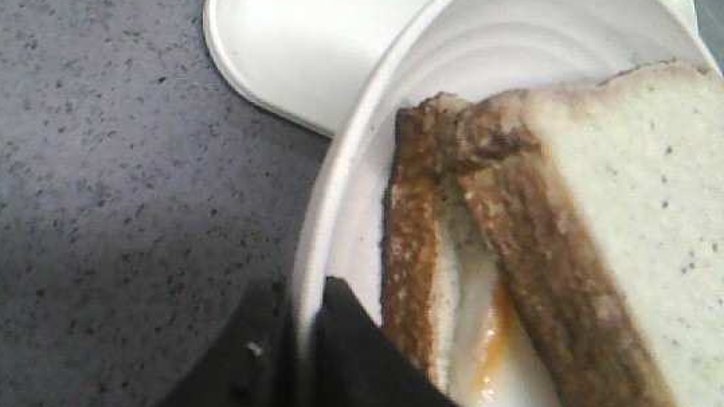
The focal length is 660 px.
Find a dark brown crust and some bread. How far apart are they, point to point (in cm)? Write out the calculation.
Dark brown crust: pixel (572, 309), depth: about 15.2 cm
Bread: pixel (594, 184), depth: about 15.6 cm
Difference in the image plane: about 2.9 cm
Depth difference = 15.6 - 15.2 = 0.4 cm
Straight-line distance = sqrt(difference in the image plane^2 + depth difference^2) = sqrt(2.9^2 + 0.4^2) = 2.9 cm
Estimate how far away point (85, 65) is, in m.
0.230
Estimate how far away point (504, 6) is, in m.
0.178
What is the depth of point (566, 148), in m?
0.155
